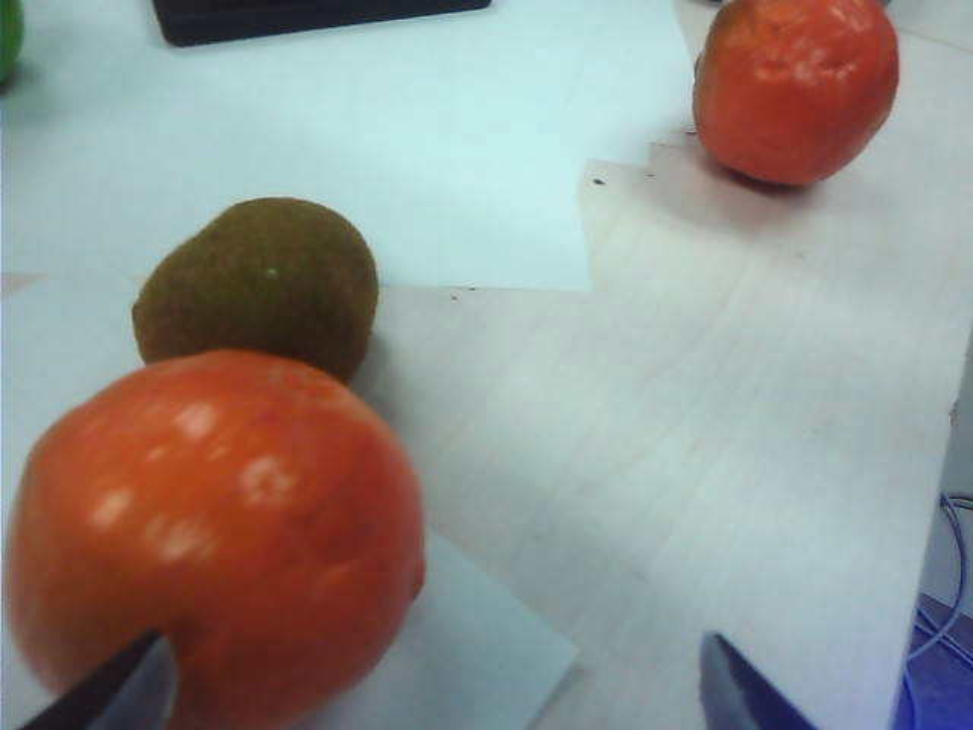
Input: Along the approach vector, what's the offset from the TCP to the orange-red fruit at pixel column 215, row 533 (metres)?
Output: 0.015 m
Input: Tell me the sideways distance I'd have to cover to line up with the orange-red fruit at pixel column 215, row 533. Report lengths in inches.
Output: 1.3 in left
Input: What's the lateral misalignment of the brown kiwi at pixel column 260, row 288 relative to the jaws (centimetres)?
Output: 5.1 cm left
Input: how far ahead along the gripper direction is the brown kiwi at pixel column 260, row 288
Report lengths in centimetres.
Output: 9.6 cm
